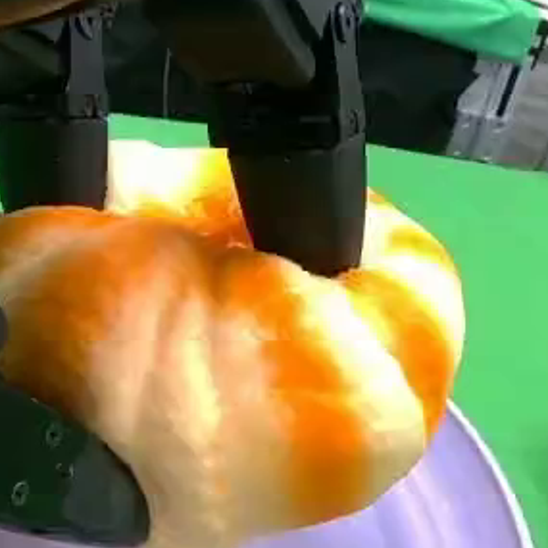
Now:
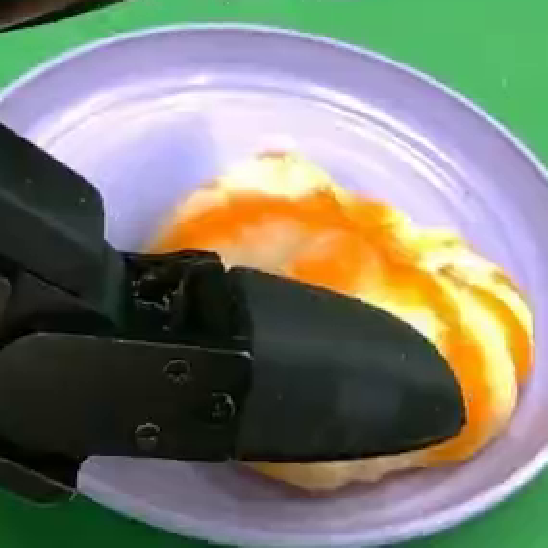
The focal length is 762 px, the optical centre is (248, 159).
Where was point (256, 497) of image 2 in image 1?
out of view
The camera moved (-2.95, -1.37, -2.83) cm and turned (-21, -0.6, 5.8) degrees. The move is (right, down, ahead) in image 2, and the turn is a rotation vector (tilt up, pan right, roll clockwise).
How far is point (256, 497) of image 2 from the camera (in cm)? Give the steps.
In image 1: out of view, so can't triangulate
Depth ~ 17.8 cm
